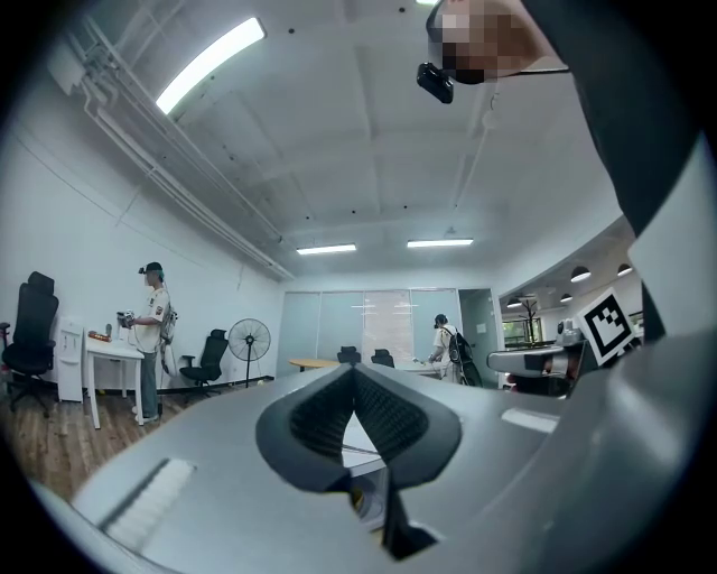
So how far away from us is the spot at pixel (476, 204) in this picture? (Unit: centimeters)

301 cm

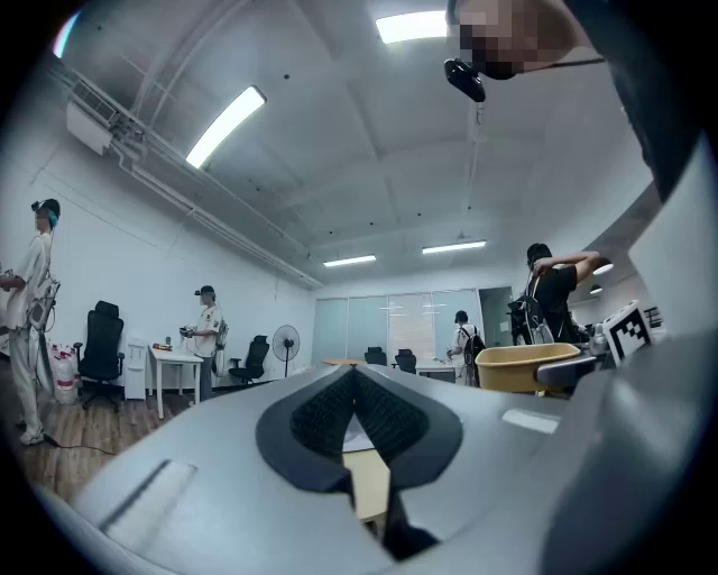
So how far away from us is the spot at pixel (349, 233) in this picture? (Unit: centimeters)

427 cm

